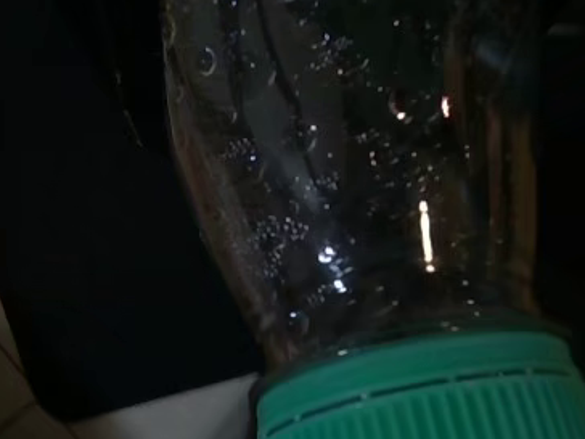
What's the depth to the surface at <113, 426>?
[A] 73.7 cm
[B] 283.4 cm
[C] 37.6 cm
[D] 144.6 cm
A

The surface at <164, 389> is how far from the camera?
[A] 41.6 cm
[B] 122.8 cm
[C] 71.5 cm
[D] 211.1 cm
C

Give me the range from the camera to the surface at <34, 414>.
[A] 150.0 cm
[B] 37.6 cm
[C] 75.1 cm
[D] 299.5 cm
C

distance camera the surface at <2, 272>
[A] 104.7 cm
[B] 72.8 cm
B

